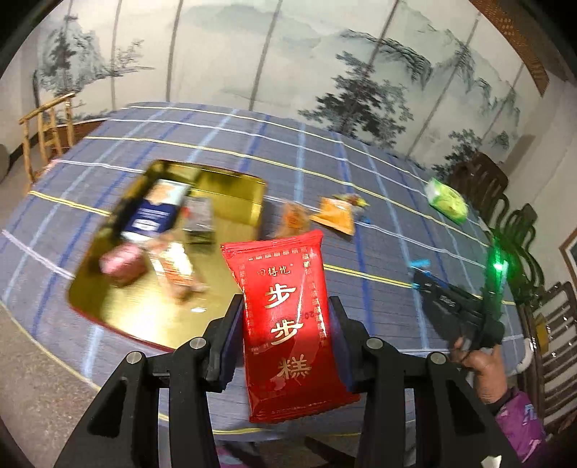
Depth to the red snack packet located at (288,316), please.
11.1 cm
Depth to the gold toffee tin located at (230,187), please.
30.6 cm
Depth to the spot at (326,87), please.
88.2 cm
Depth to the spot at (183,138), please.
40.2 cm
